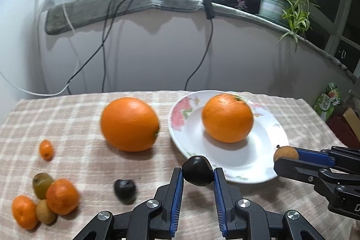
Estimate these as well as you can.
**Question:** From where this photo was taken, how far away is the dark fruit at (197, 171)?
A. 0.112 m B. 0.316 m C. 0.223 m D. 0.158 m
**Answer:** A.

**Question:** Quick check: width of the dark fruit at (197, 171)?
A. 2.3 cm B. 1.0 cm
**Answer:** A.

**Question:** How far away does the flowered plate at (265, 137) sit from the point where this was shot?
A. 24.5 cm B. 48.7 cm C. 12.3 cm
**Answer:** A.

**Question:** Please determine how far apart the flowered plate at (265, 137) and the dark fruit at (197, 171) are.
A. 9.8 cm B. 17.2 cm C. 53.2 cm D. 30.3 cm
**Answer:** B.

